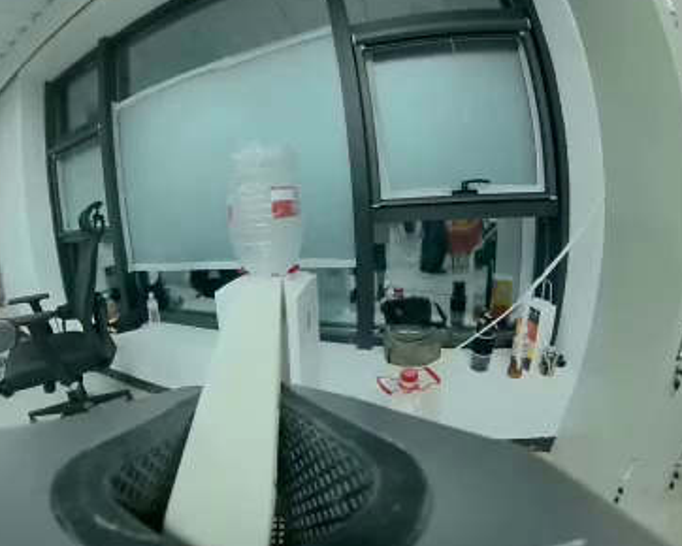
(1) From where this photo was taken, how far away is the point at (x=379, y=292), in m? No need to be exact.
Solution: 1.63 m
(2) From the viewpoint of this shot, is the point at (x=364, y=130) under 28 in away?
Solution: No
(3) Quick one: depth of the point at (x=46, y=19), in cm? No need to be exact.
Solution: 85 cm
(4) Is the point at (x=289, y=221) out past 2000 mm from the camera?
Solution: No
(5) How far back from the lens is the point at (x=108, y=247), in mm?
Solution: 1698 mm
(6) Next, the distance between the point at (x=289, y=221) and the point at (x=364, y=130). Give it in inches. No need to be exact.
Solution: 26 in
